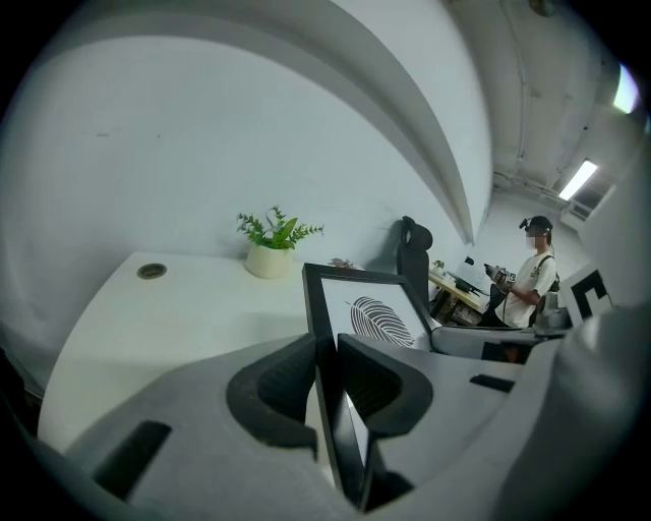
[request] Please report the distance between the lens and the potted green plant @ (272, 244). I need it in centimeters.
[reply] The potted green plant @ (272, 244) sits about 37.6 cm away.
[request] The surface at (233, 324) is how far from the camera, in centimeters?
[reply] The depth is 21.5 cm.
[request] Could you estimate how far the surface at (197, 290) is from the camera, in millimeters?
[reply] 245 mm or so.
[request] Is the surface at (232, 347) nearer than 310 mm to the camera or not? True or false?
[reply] true
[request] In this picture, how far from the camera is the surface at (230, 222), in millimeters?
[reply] Roughly 377 mm from the viewpoint.
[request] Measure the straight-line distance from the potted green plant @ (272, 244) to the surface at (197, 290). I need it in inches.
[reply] roughly 7.8 in
